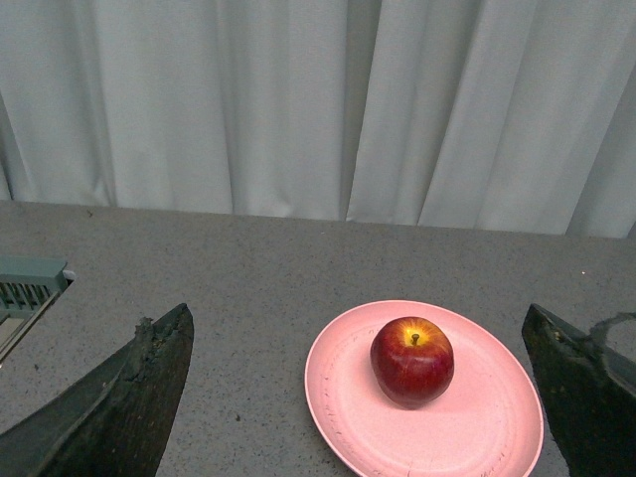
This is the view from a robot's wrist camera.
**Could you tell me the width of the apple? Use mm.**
76 millimeters

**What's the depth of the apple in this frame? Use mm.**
357 millimeters

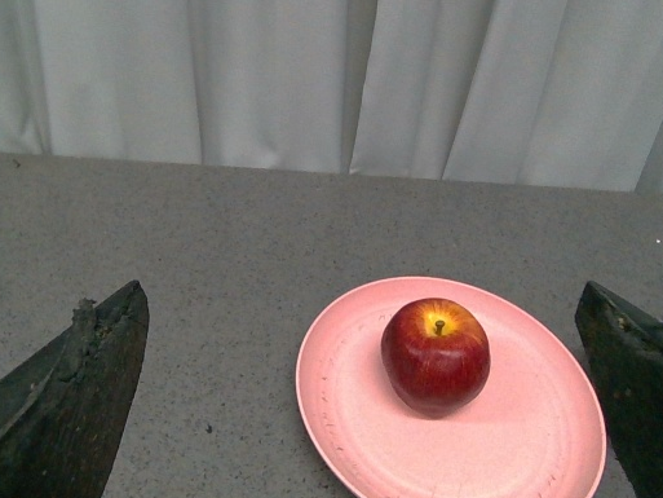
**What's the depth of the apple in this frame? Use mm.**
358 millimeters

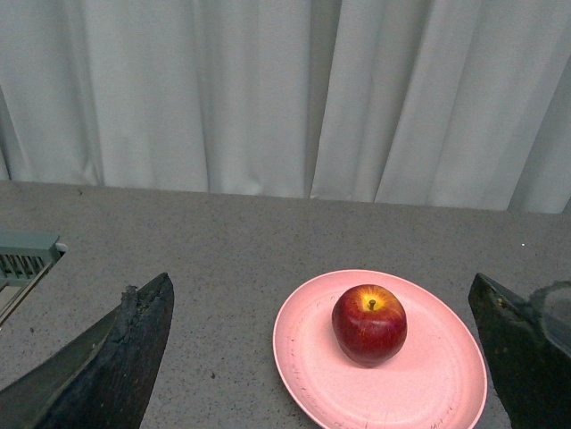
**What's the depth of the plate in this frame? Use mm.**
372 millimeters

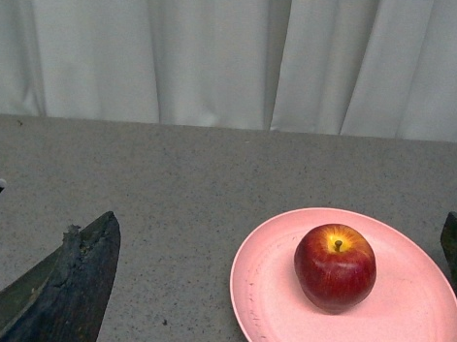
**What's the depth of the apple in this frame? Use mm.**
357 millimeters

